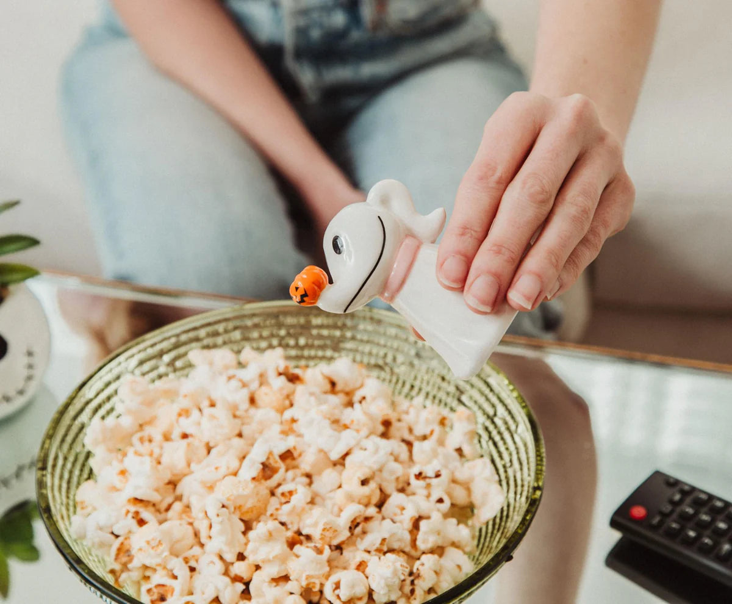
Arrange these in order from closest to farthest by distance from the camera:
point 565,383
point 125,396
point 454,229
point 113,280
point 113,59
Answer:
point 454,229 < point 125,396 < point 565,383 < point 113,280 < point 113,59

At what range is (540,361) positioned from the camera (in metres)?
0.74

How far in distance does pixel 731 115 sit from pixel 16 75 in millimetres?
1375

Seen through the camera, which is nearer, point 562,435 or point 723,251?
point 562,435

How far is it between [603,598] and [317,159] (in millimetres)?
762

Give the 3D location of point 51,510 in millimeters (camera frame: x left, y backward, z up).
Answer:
(216, -477, -143)

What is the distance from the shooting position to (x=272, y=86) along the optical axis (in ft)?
3.67

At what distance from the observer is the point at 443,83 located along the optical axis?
1057 mm

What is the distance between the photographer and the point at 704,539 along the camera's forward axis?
1.72 feet

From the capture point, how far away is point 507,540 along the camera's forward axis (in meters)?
0.44

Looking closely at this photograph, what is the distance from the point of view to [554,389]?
715mm

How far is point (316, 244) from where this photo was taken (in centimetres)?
122

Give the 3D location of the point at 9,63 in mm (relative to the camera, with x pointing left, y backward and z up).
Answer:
(739, -1440, 493)

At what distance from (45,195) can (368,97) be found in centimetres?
73

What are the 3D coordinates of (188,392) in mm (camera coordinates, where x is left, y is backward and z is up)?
(146, -575, -75)

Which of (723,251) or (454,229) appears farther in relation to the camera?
(723,251)

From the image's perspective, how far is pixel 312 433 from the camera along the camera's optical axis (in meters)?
0.53

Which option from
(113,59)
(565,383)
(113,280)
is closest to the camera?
(565,383)

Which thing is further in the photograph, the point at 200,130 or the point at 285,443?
the point at 200,130

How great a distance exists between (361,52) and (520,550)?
78 cm

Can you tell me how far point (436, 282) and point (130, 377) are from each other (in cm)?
30

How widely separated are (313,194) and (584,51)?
535mm

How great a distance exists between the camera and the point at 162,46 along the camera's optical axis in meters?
1.10
